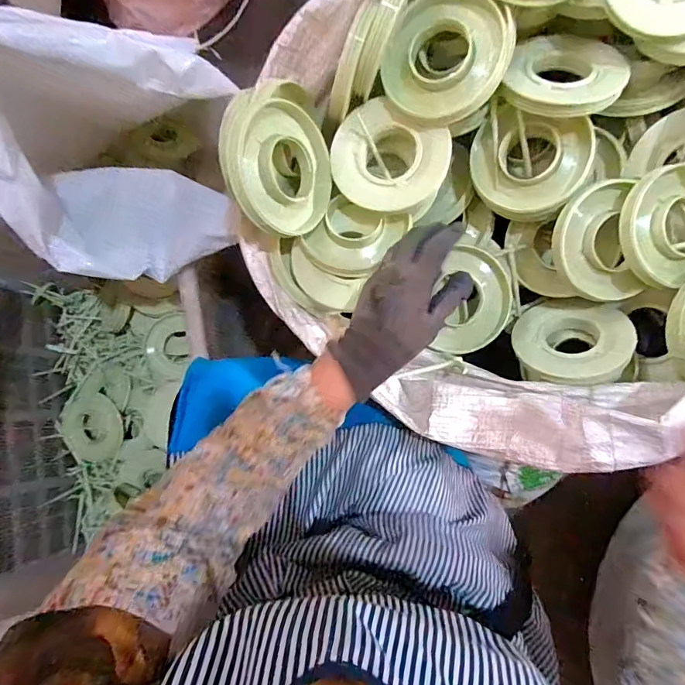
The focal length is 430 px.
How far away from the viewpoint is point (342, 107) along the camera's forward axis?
0.460 m

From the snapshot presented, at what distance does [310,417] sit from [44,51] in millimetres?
490

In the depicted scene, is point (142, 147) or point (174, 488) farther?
point (142, 147)

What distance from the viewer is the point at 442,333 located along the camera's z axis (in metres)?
0.523

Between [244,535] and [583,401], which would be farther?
[583,401]

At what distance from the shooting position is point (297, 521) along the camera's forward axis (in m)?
0.487

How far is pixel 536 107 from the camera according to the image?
1.445ft

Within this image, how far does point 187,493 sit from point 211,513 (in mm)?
24

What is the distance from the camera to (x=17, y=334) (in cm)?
88.9

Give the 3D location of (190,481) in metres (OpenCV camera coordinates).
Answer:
(-0.113, 0.105, 0.342)

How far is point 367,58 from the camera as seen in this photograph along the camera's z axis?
420 mm

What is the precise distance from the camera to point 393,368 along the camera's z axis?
0.368 m

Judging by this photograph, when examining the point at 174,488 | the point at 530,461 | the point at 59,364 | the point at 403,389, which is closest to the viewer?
the point at 174,488

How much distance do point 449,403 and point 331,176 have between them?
0.282m

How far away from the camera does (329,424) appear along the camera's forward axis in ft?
1.185

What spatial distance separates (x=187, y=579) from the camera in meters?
0.311

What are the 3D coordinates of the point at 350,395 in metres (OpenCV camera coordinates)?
(0.008, 0.044, 0.364)

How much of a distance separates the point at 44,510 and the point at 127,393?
9.38 inches

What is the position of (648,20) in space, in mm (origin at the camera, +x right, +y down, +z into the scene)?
(296, -311, 386)

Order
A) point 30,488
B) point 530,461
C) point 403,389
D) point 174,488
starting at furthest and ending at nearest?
1. point 30,488
2. point 403,389
3. point 530,461
4. point 174,488

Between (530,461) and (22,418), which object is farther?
(22,418)

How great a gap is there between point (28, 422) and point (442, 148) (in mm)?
848

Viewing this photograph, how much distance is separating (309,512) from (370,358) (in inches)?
8.69
